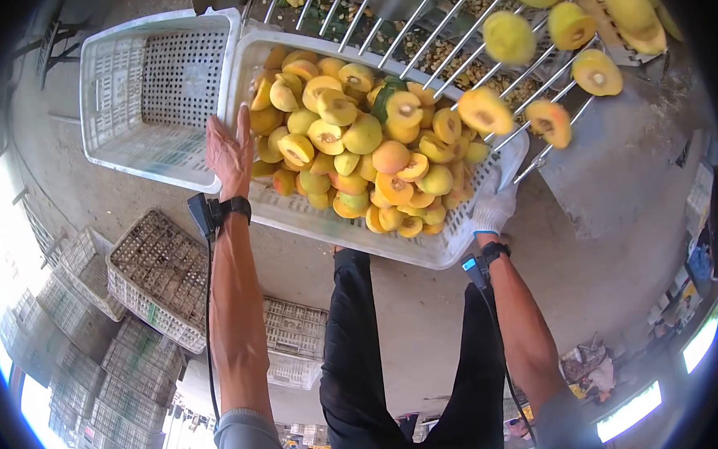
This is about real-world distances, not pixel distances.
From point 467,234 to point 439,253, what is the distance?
87mm

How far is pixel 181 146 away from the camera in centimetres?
51.0

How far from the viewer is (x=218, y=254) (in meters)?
0.292

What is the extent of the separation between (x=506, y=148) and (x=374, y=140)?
26.8 centimetres

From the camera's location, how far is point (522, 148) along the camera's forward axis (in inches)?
14.67

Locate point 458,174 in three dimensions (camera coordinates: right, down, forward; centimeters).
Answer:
(19.6, -9.6, 45.4)

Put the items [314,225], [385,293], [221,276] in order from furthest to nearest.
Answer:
1. [385,293]
2. [314,225]
3. [221,276]

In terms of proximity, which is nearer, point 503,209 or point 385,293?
point 503,209

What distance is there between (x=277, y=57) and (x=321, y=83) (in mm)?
143

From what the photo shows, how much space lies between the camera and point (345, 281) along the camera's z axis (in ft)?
2.251

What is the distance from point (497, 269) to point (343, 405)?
38.5 cm

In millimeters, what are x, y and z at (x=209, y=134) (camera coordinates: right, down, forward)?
(-247, -149, 338)

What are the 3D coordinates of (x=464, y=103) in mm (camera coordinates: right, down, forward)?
(117, -132, 233)

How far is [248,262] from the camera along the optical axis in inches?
12.05

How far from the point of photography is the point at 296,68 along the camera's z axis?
332 millimetres

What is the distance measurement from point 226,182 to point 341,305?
42.1 centimetres

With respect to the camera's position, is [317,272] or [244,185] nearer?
[244,185]

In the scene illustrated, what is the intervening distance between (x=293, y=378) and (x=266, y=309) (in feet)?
1.659

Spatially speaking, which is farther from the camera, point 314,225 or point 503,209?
point 314,225

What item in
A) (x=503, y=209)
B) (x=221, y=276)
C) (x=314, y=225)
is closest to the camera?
(x=221, y=276)

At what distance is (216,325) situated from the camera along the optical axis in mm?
241

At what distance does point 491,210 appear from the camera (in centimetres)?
41.1

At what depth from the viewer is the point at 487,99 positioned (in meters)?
0.207
